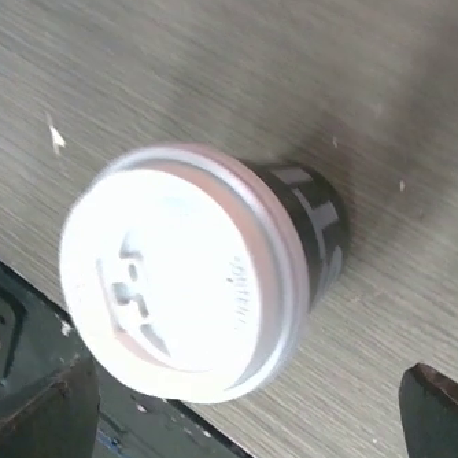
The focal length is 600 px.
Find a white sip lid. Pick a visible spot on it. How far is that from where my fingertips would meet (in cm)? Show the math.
Where the fingertips would meet: at (248, 374), depth: about 14.9 cm
White sip lid: at (184, 268), depth: about 18.7 cm
Ahead = object depth - fingertip depth = 18.7 - 14.9 = 3.8 cm
Right of the fingertips: about -2.1 cm
Down from the fingertips: about -2.9 cm
Total distance = sqrt(ahead^2 + right^2 + down^2) = sqrt(3.8^2 + (-2.1)^2 + (-2.9)^2) = 5.2 cm
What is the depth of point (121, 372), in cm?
21.0
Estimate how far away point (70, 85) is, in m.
0.32
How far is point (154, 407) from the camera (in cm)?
36.0
